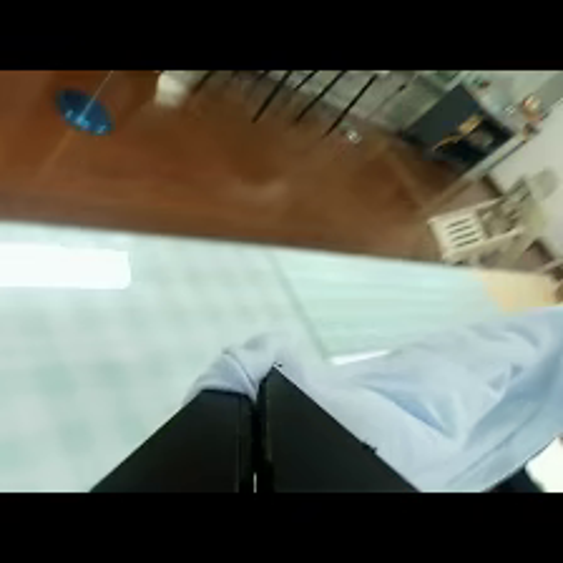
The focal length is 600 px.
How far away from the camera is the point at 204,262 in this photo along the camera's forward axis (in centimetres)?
102.2

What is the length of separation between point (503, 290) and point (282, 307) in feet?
4.347

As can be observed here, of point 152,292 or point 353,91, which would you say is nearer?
point 152,292

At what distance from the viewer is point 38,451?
0.625 m

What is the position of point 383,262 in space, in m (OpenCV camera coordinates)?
(0.310, -0.073, 1.547)

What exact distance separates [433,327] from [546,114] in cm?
488.3

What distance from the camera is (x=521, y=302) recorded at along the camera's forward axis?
2.203m

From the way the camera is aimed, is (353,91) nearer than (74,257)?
No

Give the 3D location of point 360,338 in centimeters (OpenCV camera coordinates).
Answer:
(20.2, 9.6, 123.7)

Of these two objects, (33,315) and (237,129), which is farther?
(237,129)

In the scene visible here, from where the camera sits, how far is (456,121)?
17.645ft

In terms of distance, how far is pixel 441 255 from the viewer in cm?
456.8

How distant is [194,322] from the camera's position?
913mm

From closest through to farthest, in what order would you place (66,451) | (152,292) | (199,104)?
1. (66,451)
2. (152,292)
3. (199,104)

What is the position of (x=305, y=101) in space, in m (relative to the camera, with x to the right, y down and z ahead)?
(0.342, -1.501, 4.778)

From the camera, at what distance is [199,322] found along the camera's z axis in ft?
3.018

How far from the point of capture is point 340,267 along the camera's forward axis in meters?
1.362

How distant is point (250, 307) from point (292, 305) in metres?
0.125

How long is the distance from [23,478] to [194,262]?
0.484 meters

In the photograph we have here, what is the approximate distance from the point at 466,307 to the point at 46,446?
4.616ft

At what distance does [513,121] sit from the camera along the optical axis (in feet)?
18.118

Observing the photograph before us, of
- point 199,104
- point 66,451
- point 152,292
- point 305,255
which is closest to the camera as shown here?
point 66,451

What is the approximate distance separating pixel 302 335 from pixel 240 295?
0.479ft
